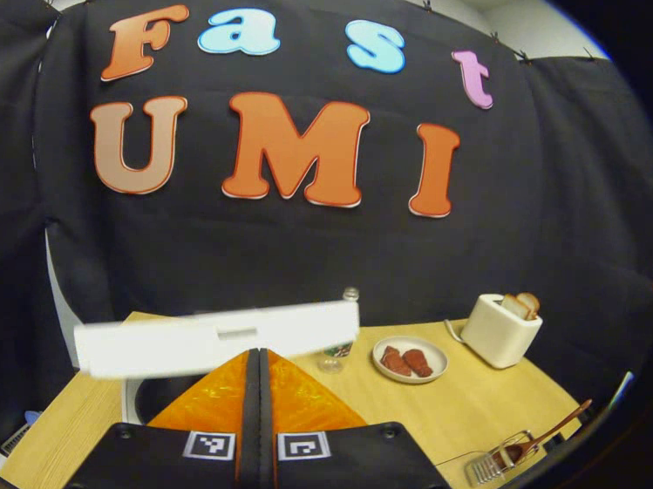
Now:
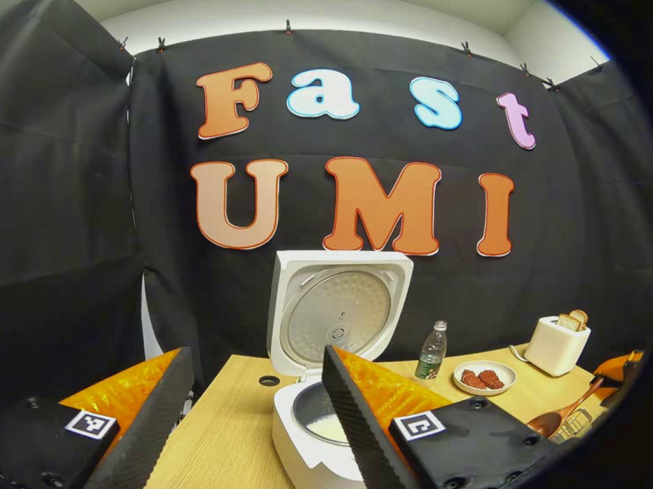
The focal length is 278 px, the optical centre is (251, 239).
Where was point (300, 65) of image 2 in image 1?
[222, 6]
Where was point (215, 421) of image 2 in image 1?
[96, 390]
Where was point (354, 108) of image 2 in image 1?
[273, 44]
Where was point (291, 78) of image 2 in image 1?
[209, 17]
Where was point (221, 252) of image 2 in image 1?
[119, 198]
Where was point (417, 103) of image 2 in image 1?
[351, 43]
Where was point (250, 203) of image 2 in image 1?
[146, 143]
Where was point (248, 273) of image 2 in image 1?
[147, 221]
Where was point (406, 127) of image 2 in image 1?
[334, 67]
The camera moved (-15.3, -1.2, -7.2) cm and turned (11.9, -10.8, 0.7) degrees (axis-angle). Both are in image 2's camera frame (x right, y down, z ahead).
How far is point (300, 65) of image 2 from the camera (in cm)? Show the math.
In image 1: (222, 6)
Lens distortion: too large to triangulate
Estimated depth ≈ 78.8 cm
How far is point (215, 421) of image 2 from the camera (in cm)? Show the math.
In image 1: (96, 390)
Lens distortion: too large to triangulate
Estimated depth ≈ 46.7 cm
